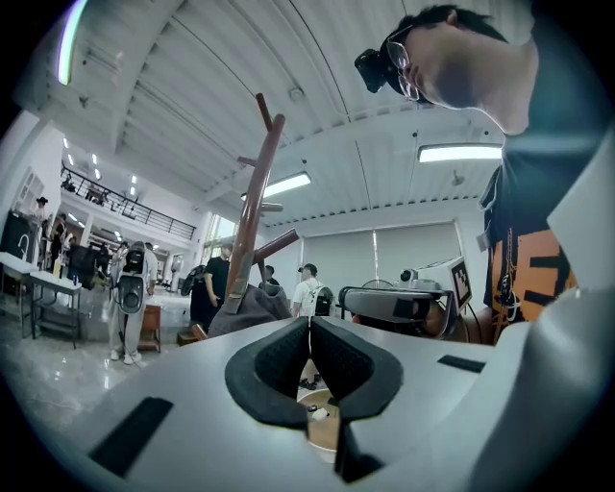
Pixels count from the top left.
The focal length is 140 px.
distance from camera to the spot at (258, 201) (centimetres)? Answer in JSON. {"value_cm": 25.1}
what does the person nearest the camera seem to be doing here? They seem to be operating or demoing the gripper while wearing a head-mounted device and looking down.
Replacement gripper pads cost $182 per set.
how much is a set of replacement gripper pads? $182 per set
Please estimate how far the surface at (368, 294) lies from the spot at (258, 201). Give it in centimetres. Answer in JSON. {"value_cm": 23.0}
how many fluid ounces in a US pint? 16 fluid ounces
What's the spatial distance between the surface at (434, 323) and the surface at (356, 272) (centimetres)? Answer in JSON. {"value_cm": 306.3}
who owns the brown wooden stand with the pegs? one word Unknown
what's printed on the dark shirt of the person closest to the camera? It has a big orange graphic with dark letter-like shapes in it.
